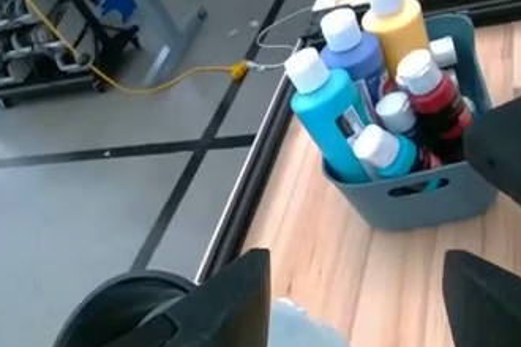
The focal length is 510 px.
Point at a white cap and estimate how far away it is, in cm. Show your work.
Pixel: (338, 24)
Edge pixels: (334, 12), (348, 49)
Size in the image = √((348 - 334)² + (49 - 12)²) = 40 px
Physical size ≈ 3.0 cm
Distance = focal length × physical size / size in the image = 510 × 3.0 / 40 = 38.2 cm
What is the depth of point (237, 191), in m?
0.53
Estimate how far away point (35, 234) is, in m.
2.17
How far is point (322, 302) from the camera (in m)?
0.43
